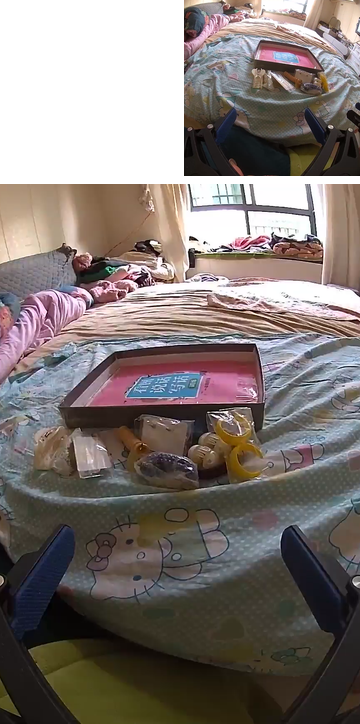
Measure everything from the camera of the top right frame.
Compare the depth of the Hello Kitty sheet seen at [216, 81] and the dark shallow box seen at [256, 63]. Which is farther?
The dark shallow box.

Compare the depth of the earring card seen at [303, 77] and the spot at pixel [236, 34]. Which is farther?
The spot at pixel [236, 34].

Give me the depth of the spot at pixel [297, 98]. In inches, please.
9.5 inches.

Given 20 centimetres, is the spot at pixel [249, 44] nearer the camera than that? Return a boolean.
False

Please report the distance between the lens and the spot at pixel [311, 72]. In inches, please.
12.5 inches.

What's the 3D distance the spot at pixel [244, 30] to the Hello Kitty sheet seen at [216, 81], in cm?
70.6 centimetres.

